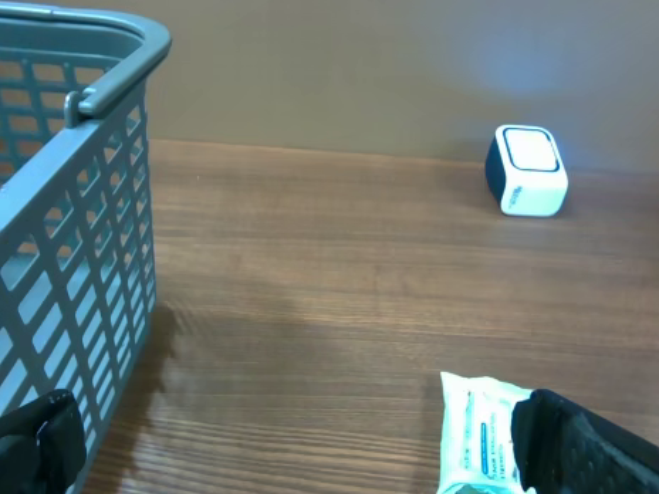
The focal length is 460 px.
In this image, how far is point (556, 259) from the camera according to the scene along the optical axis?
611mm

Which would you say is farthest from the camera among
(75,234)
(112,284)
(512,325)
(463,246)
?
(463,246)

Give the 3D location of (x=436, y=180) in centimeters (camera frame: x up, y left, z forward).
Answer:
(10.3, -16.6, 73.0)

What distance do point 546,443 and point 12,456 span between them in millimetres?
95

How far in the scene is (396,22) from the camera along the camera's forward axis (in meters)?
0.649

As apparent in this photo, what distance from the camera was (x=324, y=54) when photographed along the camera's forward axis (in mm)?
678

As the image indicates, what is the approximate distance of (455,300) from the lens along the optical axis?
0.535m

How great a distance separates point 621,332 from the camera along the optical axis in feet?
1.704

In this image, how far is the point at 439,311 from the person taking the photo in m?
0.519

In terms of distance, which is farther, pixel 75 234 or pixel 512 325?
pixel 512 325

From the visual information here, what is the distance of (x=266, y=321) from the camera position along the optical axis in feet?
1.583

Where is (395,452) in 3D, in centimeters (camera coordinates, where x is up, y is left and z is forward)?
(-17.3, -5.5, 38.8)

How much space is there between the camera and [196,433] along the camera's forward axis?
0.381 metres

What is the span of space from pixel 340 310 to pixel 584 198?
18.40 inches

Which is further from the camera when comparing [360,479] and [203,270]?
[203,270]

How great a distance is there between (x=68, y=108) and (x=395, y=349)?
1.184 ft

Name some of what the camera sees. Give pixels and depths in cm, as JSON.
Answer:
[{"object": "grey plastic basket", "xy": [6, 237], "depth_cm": 17.3}, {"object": "small white scanner", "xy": [526, 168], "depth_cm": 65.8}, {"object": "wooden table", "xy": [318, 264], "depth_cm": 55.7}]

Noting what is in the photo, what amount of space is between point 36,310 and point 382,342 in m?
0.332
